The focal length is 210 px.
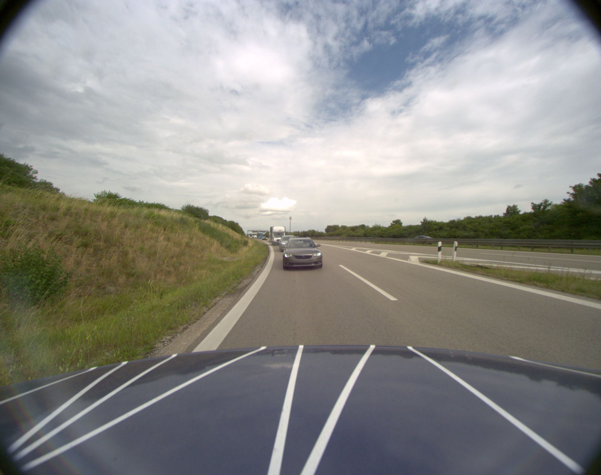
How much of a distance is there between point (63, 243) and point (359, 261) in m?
13.0

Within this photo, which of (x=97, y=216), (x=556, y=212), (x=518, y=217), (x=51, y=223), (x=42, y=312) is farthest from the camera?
(x=518, y=217)

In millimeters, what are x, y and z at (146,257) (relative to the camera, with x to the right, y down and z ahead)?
(-7130, 798, 9713)

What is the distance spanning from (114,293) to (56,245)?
2.66 metres

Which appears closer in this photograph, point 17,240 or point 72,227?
point 17,240

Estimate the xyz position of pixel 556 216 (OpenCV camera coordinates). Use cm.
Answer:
(3724, -343, 3087)

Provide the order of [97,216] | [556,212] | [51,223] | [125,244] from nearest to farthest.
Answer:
[51,223]
[125,244]
[97,216]
[556,212]

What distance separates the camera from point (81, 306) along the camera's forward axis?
515 cm

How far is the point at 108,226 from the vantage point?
33.0ft

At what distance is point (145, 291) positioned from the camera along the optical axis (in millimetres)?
7522

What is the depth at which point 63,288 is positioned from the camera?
5.02 m

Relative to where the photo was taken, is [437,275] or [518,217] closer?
[437,275]

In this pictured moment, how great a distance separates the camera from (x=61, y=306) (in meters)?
5.04

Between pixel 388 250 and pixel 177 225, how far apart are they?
62.4 feet

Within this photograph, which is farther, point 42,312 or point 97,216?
point 97,216

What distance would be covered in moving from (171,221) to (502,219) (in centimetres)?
4862

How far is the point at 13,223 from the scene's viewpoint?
6.62 m

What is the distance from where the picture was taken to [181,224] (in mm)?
18392

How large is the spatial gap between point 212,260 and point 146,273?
5596mm

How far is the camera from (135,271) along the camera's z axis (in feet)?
27.1

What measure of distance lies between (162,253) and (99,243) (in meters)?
2.76

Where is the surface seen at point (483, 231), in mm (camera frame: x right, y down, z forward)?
(32419, -1530, 37718)

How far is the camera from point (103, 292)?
6373 mm
